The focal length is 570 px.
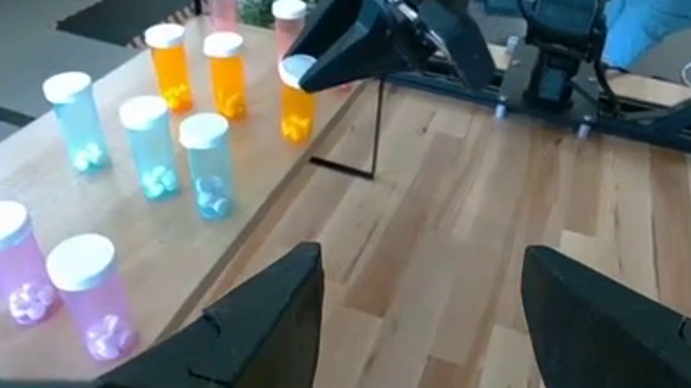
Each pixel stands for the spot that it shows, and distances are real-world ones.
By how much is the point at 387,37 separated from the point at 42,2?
312.7 centimetres

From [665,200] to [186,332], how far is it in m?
0.66

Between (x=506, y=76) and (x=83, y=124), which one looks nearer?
(x=83, y=124)

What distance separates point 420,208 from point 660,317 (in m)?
0.52

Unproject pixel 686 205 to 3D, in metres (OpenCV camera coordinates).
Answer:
(0.379, 0.013, 0.604)

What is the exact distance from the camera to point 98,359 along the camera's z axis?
0.912ft

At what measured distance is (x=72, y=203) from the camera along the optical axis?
36.2 centimetres

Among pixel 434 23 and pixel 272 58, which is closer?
pixel 434 23

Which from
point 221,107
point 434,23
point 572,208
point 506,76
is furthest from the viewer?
point 506,76

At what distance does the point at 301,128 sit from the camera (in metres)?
0.42

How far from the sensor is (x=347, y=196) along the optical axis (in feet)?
1.98

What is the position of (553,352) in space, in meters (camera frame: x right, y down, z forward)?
(0.034, 0.026, 0.091)

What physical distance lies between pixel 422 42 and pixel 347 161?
0.973ft

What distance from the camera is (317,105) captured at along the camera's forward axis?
17.97 inches

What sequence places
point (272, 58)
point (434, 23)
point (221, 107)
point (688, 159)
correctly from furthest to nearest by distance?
point (688, 159) > point (272, 58) > point (221, 107) > point (434, 23)

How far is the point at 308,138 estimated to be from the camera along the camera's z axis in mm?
424

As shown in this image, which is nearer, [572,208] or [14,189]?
[14,189]

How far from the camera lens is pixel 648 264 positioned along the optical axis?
536 millimetres

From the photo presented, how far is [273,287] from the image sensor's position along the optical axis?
0.278ft

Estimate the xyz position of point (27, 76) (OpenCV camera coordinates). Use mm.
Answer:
(-1299, -486, 2377)

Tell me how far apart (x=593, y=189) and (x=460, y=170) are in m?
0.15

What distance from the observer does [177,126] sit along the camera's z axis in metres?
0.43

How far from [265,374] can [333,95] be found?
1.365 ft
